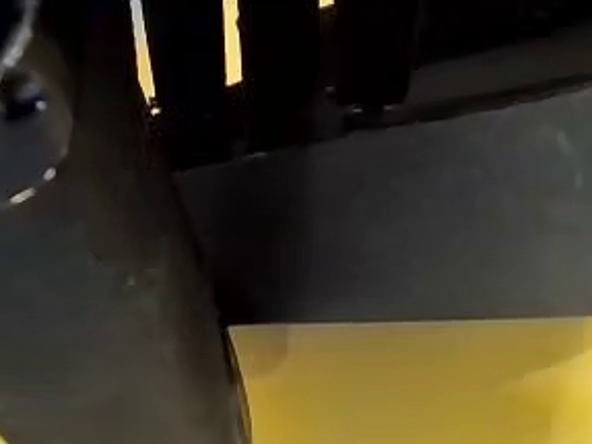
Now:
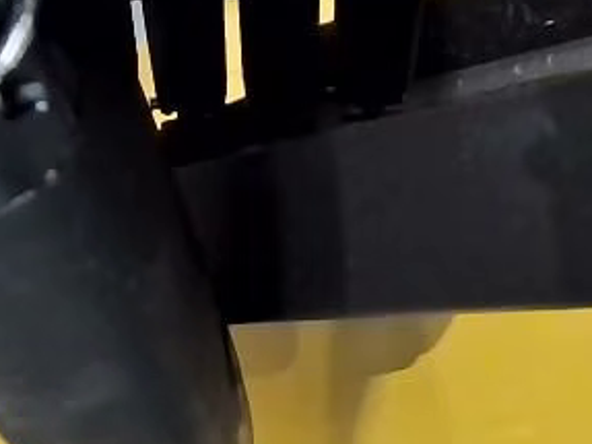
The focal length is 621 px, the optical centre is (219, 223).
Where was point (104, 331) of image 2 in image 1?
on the gripper
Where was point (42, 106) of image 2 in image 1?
on the gripper
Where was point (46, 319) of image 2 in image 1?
on the gripper
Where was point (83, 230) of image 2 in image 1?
on the gripper
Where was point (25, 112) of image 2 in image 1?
on the gripper
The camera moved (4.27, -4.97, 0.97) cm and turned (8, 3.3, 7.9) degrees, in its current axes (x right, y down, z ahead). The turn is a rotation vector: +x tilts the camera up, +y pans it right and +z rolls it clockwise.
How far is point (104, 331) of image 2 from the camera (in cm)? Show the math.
In image 1: it moves with the camera, so can't triangulate
Depth ≈ 6.6 cm
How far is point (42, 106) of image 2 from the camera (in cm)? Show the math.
In image 1: it moves with the camera, so can't triangulate
Depth ≈ 5.5 cm
